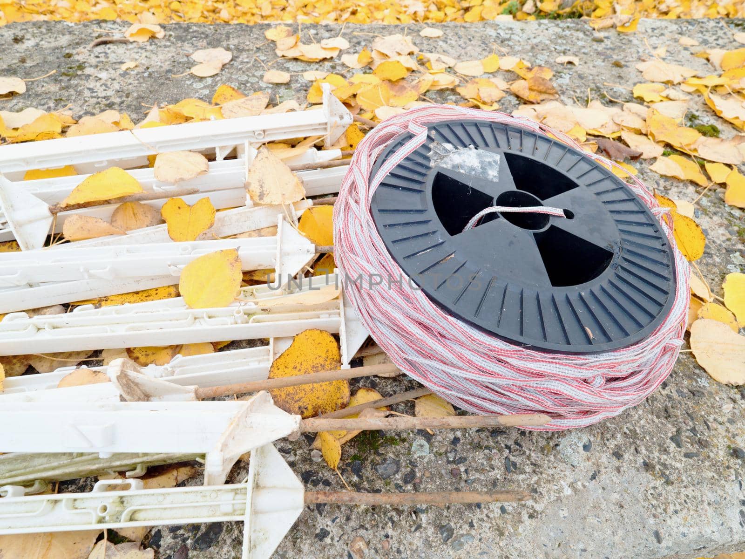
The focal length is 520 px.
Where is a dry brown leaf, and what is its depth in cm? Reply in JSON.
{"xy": [87, 228], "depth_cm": 42.2}
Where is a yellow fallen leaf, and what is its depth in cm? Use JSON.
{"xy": [133, 296], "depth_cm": 41.2}
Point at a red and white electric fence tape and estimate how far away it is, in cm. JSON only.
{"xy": [468, 346], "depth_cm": 31.1}
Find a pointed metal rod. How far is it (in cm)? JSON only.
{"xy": [423, 422], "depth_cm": 30.6}
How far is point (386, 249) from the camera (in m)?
0.337
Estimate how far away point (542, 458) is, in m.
0.358
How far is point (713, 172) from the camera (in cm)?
53.5
